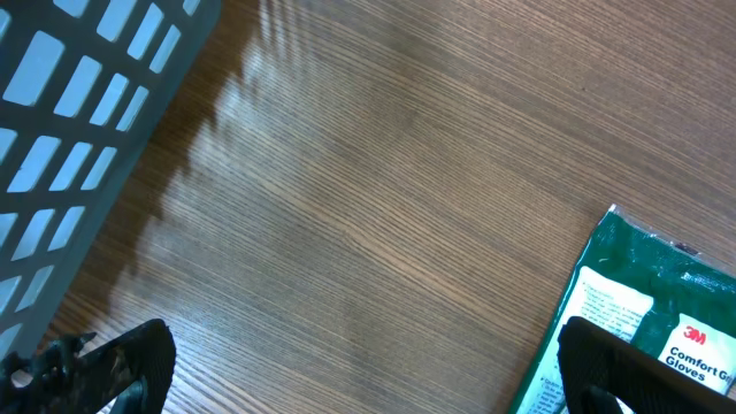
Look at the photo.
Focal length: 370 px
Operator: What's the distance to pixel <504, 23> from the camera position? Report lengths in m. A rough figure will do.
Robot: 0.26 meters.
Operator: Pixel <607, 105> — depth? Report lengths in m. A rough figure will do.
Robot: 0.26 meters.
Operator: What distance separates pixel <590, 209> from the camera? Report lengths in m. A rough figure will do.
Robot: 0.26 meters.
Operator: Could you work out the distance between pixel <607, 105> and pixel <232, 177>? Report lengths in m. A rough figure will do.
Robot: 0.26 meters.
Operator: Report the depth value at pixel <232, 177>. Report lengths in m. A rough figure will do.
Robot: 0.25 meters.
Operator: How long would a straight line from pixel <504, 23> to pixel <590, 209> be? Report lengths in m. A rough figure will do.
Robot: 0.14 meters.
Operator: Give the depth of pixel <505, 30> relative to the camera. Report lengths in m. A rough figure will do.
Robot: 0.26 meters.
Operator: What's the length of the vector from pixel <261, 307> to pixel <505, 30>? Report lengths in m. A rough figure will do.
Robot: 0.25 meters.
